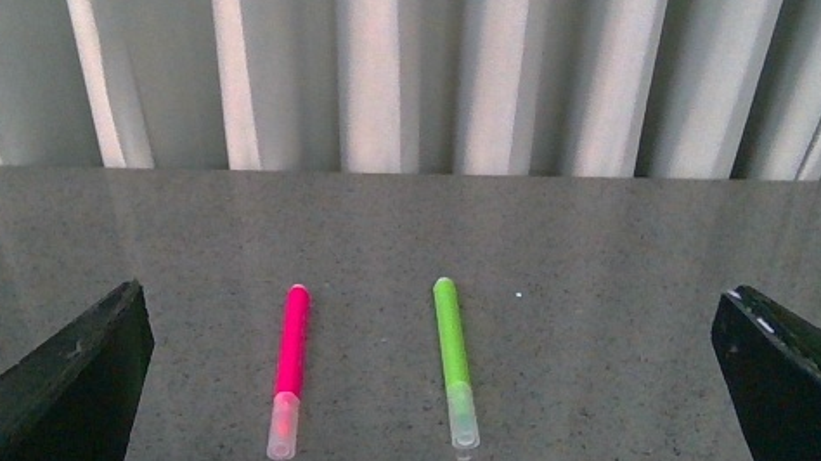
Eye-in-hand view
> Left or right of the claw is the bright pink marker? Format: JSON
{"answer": "left"}
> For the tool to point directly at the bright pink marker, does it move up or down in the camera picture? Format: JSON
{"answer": "down"}
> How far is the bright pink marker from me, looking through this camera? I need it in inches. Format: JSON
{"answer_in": 17.3}
